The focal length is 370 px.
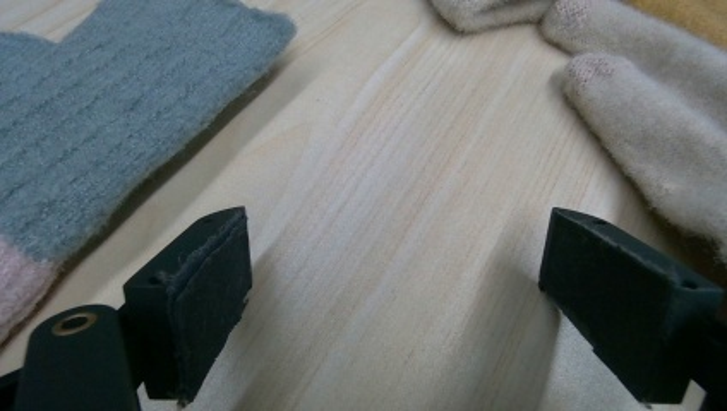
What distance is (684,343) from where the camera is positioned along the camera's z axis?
59 millimetres

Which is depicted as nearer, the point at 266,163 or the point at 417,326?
the point at 417,326

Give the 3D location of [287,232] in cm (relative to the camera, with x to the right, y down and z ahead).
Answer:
(-2.2, 0.8, 11.0)

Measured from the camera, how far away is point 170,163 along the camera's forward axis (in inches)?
4.78

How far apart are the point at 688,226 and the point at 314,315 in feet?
0.355

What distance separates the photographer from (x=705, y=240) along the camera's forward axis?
0.338 ft

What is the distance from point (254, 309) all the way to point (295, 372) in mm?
20

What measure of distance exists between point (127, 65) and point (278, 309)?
99mm

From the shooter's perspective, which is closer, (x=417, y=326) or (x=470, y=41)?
(x=417, y=326)

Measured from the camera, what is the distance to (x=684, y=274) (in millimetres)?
61

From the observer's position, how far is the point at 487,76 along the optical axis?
14.1 cm

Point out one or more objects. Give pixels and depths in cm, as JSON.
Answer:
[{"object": "cream glove", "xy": [652, 136], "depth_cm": 11.4}]

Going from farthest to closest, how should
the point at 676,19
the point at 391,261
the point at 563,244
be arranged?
the point at 676,19
the point at 391,261
the point at 563,244

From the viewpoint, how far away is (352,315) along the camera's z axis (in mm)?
98

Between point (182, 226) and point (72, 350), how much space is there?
0.203 feet

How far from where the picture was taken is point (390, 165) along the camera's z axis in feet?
0.398

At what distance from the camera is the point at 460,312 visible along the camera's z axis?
99mm

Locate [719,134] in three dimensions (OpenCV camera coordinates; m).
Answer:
(0.103, -0.020, 0.106)
